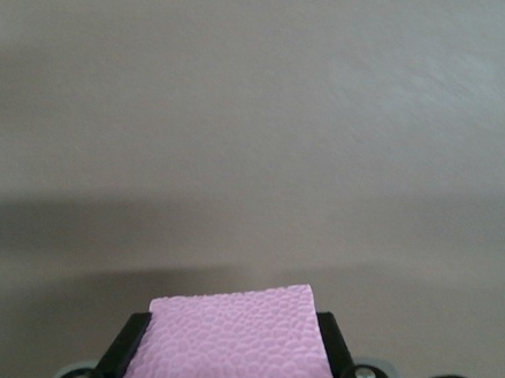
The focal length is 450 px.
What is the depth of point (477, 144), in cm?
26.0
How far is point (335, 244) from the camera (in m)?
0.259
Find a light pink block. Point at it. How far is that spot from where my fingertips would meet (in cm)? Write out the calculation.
Where the fingertips would meet: at (233, 329), depth: about 16.4 cm
Light pink block: at (228, 354), depth: about 12.6 cm
Forward = object depth - fingertip depth = 12.6 - 16.4 = -3.8 cm
Right of the fingertips: about 0.1 cm
Down from the fingertips: about -0.6 cm
Distance = sqrt(forward^2 + right^2 + down^2) = sqrt((-3.8)^2 + 0.1^2 + (-0.6)^2) = 3.8 cm
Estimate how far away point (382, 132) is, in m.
0.258
